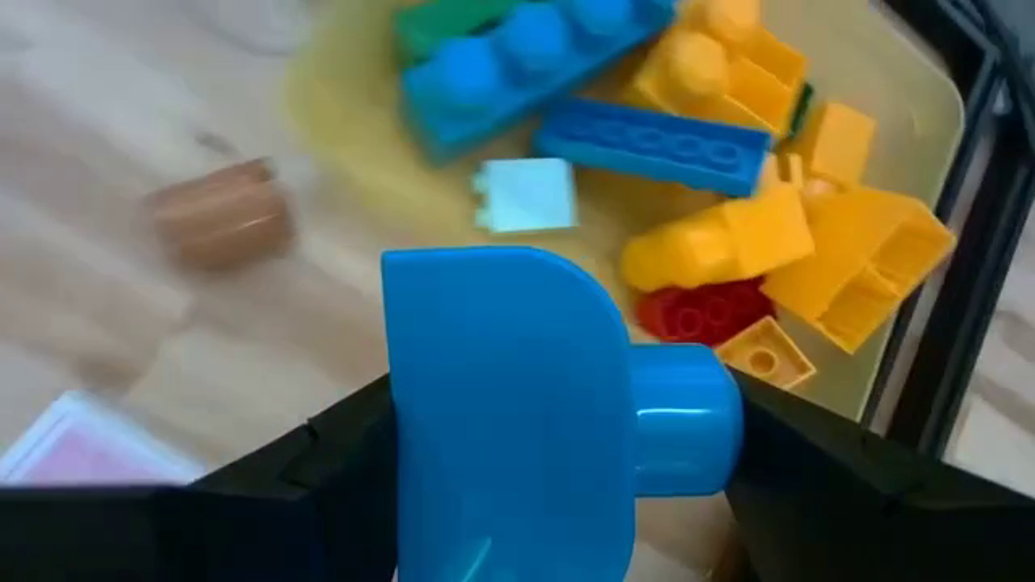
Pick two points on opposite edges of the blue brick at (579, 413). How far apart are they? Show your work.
Real span ≈ 5.7 cm
Opposite edges: (397, 413), (741, 413)
Span in pixels = 741 - 397 = 344 px
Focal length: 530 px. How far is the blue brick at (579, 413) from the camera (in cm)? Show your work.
Depth = focal length · real span / span in pixels = 530 · 5.7 / 344 = 8.8 cm
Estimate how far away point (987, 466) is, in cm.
32.6
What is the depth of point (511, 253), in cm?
7.7
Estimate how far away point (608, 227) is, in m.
0.261
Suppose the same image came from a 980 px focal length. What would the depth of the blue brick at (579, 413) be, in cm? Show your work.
Depth = focal length · real span / span in pixels = 980 · 5.7 / 344 = 16.2 cm
